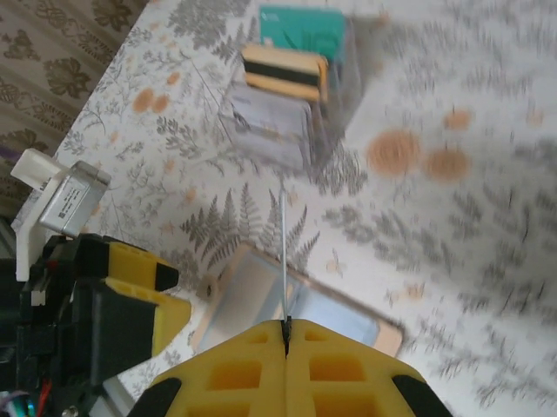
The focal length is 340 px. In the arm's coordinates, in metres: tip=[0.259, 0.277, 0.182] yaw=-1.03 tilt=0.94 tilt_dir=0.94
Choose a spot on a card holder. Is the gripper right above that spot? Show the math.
Card holder: at (292, 155)
Where the gripper would land: (397, 344)
Offset right in the image ≈ -0.063 m
Offset up in the image ≈ 0.155 m
Image right, in the arm's axes = (cos(yaw), sin(yaw)) = (cos(-1.03), sin(-1.03)) = (0.515, -0.857)
Image up, in the arm's axes = (-sin(yaw), cos(yaw)) = (0.857, 0.515)
Move = offset right * image right + offset up * image up = -0.063 * (0.515, -0.857) + 0.155 * (0.857, 0.515) = (0.100, 0.134) m
Target = tip + move = (0.259, 0.277) + (0.100, 0.134) = (0.359, 0.411) m
Distance to move = sqrt(0.100^2 + 0.134^2) = 0.167 m
Lined up (within 0.02 m)? 0.167 >= 0.02, so no
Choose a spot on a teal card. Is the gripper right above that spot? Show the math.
Teal card: at (310, 29)
Where the gripper would land: (397, 344)
Offset right in the image ≈ -0.022 m
Offset up in the image ≈ 0.236 m
Image right, in the arm's axes = (cos(yaw), sin(yaw)) = (cos(-1.03), sin(-1.03)) = (0.515, -0.857)
Image up, in the arm's axes = (-sin(yaw), cos(yaw)) = (0.857, 0.515)
Move = offset right * image right + offset up * image up = -0.022 * (0.515, -0.857) + 0.236 * (0.857, 0.515) = (0.191, 0.140) m
Target = tip + move = (0.259, 0.277) + (0.191, 0.140) = (0.450, 0.417) m
Distance to move = sqrt(0.191^2 + 0.140^2) = 0.237 m
Lined up (within 0.02 m)? 0.237 >= 0.02, so no
